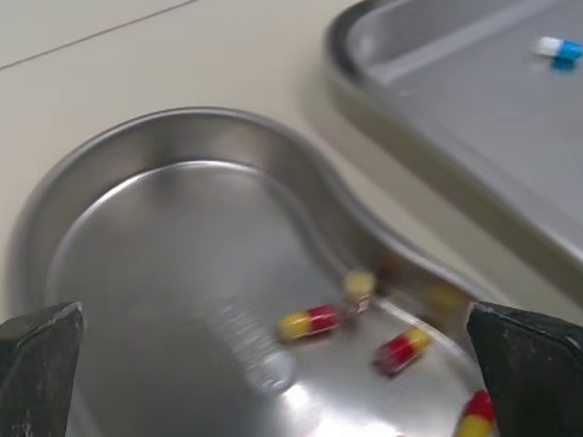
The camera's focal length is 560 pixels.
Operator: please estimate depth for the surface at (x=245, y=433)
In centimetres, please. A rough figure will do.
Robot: about 14 cm
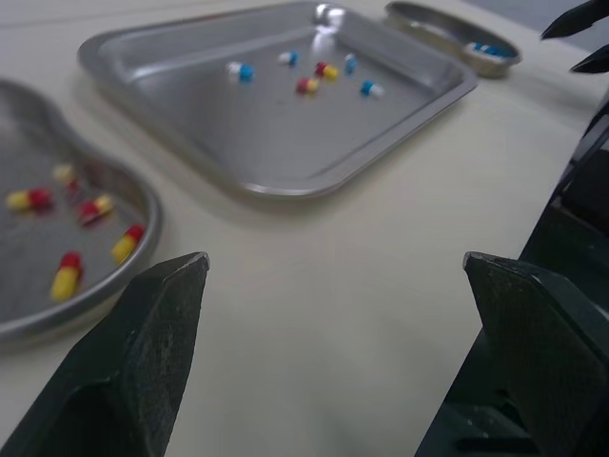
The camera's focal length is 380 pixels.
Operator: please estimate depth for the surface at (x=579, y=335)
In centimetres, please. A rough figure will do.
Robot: about 6 cm
